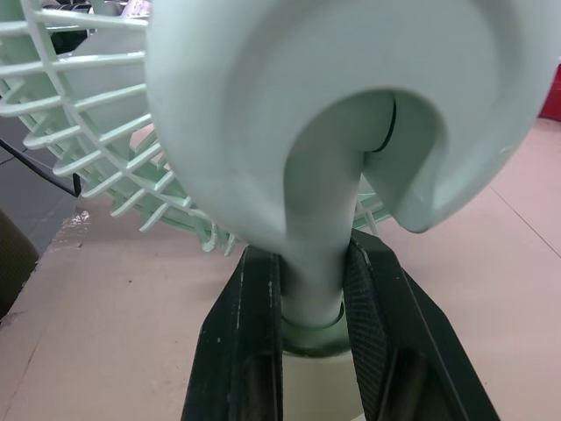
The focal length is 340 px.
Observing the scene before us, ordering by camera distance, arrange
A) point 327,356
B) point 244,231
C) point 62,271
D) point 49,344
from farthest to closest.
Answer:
point 62,271 → point 49,344 → point 327,356 → point 244,231

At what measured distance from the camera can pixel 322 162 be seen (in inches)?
2.42

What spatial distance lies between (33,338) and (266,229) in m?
0.22

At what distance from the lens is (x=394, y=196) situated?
0.07 metres

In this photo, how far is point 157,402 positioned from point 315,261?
147mm

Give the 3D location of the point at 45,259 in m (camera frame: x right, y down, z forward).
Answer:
(-0.178, 0.035, 0.255)

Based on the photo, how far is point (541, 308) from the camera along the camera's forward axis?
213mm

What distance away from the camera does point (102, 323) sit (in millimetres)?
211

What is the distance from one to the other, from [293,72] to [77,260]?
0.850 feet

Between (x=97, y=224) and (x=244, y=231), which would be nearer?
(x=244, y=231)

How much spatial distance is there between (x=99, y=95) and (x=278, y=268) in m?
0.05

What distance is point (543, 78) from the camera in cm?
5.6

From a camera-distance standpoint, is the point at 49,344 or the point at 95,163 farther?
the point at 49,344

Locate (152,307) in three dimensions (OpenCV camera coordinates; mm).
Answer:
(-83, 60, 219)

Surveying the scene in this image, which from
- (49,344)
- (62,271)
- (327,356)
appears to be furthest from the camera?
(62,271)

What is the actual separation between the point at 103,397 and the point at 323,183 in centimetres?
18.1

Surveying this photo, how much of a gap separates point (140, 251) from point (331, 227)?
0.729 feet

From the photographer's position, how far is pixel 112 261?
251mm

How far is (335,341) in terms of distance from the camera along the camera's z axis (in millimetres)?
95

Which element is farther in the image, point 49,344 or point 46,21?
point 49,344

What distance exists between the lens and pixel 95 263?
250 millimetres

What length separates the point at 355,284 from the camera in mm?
74

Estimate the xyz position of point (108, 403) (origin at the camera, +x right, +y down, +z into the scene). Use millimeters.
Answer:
(-89, 97, 175)
